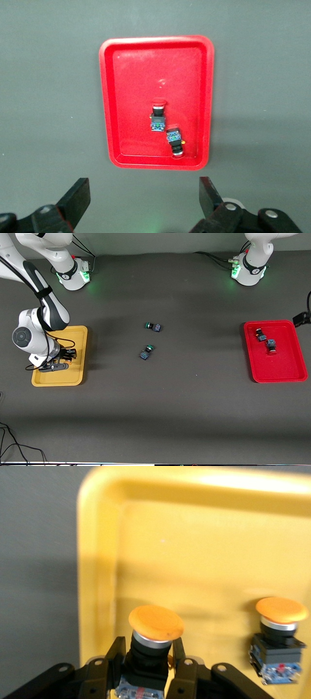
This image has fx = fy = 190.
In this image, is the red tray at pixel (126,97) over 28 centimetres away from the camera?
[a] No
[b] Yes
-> [b] Yes
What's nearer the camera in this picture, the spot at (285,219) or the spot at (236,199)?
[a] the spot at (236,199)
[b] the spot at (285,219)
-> [b] the spot at (285,219)
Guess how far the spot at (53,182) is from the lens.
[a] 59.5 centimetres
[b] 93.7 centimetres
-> [a] 59.5 centimetres
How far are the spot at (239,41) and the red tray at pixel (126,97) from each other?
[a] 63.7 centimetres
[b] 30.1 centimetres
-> [b] 30.1 centimetres
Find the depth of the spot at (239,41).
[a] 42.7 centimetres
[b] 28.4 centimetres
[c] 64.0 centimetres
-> [a] 42.7 centimetres
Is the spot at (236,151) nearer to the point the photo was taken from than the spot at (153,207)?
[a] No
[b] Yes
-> [b] Yes
